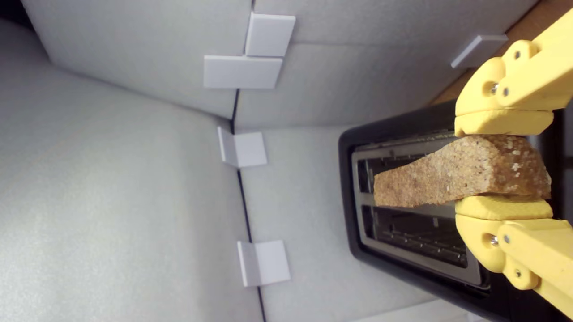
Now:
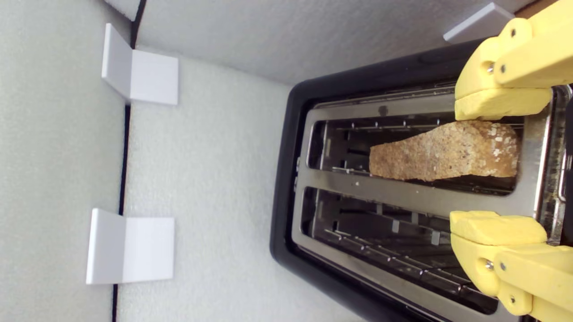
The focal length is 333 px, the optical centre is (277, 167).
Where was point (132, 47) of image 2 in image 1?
[233, 134]
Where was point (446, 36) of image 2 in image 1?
[453, 65]
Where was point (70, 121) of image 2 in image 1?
[214, 195]
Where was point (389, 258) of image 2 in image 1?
[421, 244]
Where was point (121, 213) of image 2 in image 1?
[251, 242]
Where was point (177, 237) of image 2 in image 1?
[286, 251]
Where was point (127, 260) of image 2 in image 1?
[260, 270]
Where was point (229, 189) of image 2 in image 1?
[313, 213]
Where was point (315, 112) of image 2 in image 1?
[356, 154]
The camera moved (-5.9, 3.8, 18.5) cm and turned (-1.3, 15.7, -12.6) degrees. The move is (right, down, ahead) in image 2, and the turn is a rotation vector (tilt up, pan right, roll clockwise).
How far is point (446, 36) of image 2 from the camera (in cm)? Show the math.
Match in image 1: (453, 65)
Lens distortion: small
Without the rotation = (453, 65) rotated by (1.3, -15.7, 12.6) degrees = (366, 95)
Shift in x = 366 - 446 = -80 px
Pixels from centre = 366 - 277 = 89 px
Depth = (focal length × move right - pixels from centre × move ahead) / shift = (333 × (-5.9) - 89 × 18.5) / (-80) = (-1964.7 - 1646.5) / (-80) = -3611.2 / (-80) = 45.1 cm
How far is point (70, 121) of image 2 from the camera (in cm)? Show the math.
Match in image 1: (214, 195)
Lens distortion: small
Without the rotation = (214, 195) rotated by (1.3, -15.7, 12.6) degrees = (108, 163)
Shift in y = 163 - 121 = 42 px
Pixels from centre = 163 - 167 = -4 px
Depth = (focal length × move down - pixels from centre × move ahead) / shift = (333 × 3.8 - (-4) × 18.5) / 42 = (1265.4 - (-74)) / 42 = 1339.4 / 42 = 31.9 cm
